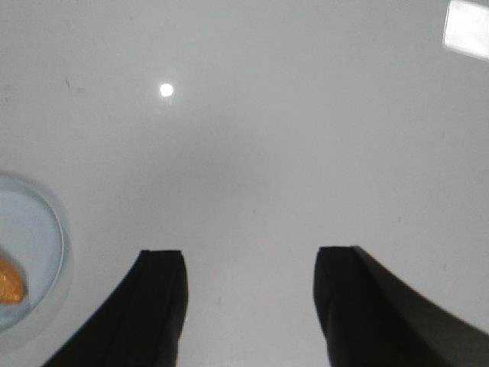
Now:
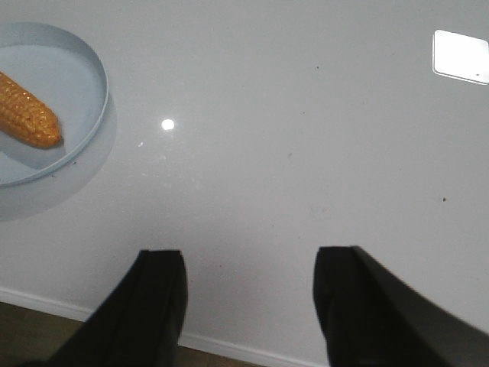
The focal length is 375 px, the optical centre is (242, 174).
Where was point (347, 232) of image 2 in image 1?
out of view
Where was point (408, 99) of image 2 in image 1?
hidden
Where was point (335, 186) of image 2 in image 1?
[251, 353]
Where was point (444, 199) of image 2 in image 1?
out of view
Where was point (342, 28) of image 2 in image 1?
[282, 181]
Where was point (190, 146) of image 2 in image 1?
hidden
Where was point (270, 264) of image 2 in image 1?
out of view
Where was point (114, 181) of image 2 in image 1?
hidden
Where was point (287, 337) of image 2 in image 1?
out of view
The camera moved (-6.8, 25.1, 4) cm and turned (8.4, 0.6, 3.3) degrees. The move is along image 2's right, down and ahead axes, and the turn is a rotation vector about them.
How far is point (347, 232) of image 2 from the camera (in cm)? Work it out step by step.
Same point in image 1: out of view, so can't triangulate
Depth by eye ~ 33.6 cm
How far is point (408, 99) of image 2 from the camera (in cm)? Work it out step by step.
Same point in image 1: hidden, so can't triangulate
Depth by eye ~ 40.9 cm
